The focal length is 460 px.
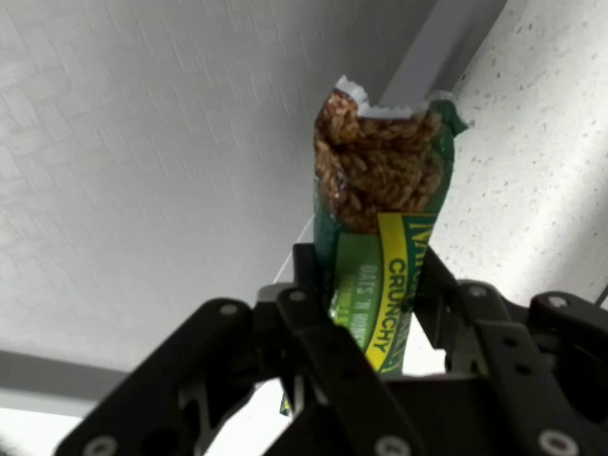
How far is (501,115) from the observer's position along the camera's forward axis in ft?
0.779

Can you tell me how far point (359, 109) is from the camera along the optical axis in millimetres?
129

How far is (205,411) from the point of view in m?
0.103

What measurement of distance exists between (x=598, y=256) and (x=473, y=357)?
0.257m

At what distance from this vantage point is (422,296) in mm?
150

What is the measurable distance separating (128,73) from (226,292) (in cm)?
11.4

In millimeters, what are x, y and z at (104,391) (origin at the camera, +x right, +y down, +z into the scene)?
(-101, 83, 229)

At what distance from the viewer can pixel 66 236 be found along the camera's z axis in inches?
7.66

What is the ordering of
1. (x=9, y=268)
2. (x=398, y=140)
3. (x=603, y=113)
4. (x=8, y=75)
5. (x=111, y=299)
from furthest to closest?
(x=603, y=113) > (x=111, y=299) > (x=9, y=268) > (x=8, y=75) > (x=398, y=140)

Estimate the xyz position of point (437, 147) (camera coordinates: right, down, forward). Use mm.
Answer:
(37, -23, 133)

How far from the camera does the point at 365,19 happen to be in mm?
191

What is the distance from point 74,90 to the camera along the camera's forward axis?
6.66 inches

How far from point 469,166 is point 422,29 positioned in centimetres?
7.9

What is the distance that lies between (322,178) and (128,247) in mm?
112

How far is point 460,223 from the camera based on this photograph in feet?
0.864

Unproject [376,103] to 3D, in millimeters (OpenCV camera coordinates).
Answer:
(32, -56, 210)

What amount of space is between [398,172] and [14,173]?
0.484 feet

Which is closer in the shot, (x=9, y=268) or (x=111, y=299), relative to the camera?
(x=9, y=268)

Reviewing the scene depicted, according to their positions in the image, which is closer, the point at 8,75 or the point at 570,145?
the point at 8,75

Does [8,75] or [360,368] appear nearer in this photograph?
[360,368]

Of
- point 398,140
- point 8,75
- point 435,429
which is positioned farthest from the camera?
point 8,75

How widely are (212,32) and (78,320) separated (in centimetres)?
14.6

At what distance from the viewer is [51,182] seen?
0.182m
